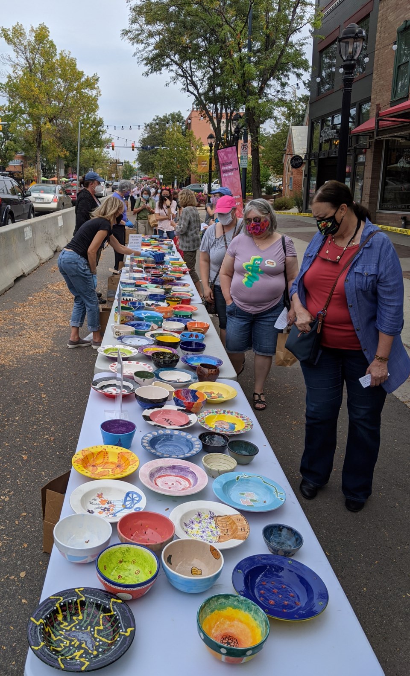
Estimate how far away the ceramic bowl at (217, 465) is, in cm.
215.4
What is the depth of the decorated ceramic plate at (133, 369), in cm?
318.8
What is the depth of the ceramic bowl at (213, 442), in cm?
230.5
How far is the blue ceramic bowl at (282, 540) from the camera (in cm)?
170.7
